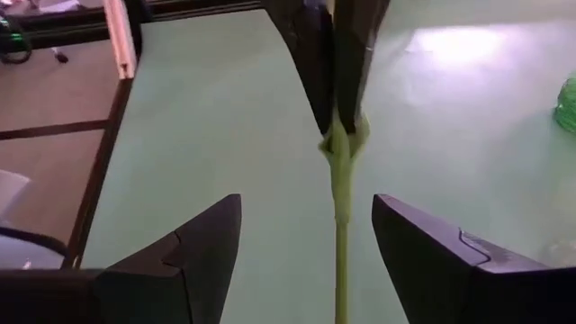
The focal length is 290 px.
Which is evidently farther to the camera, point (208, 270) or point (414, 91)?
point (414, 91)

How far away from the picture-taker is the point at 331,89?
11.7cm

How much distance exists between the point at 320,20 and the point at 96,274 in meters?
0.10

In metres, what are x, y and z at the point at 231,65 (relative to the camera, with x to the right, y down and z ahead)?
(-0.078, -0.133, 0.408)

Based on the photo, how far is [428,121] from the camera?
1.076 feet

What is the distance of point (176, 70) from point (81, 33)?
215 mm

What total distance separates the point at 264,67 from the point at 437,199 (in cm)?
27.0

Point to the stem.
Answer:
(340, 235)

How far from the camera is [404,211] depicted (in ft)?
0.29

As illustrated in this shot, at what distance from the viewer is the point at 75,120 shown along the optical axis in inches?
62.40

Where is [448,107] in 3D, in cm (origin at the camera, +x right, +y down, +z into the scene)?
(18.8, -6.1, 33.8)

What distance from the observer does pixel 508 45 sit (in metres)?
0.40

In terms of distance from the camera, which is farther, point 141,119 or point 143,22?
point 143,22

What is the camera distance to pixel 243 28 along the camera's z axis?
18.09 inches

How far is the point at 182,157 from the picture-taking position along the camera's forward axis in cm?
31.9

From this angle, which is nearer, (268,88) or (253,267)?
(253,267)

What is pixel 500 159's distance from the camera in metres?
0.29

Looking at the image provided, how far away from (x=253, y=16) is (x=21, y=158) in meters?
1.60
